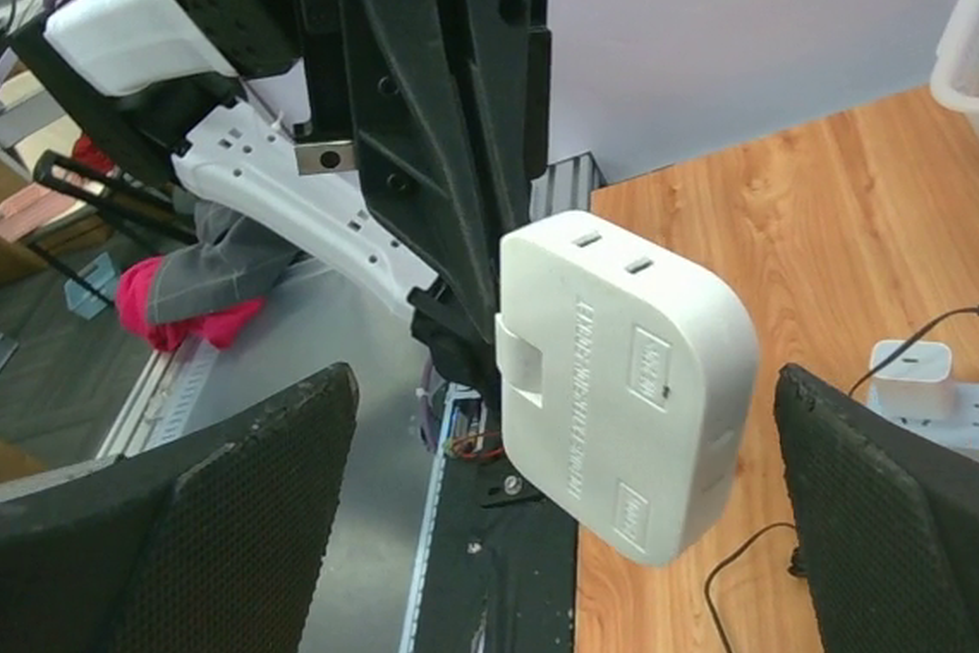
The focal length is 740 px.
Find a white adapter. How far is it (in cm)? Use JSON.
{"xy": [624, 327], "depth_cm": 12.5}
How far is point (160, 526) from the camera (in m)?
0.081
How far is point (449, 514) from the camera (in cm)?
56.2
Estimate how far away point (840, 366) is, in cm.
51.3
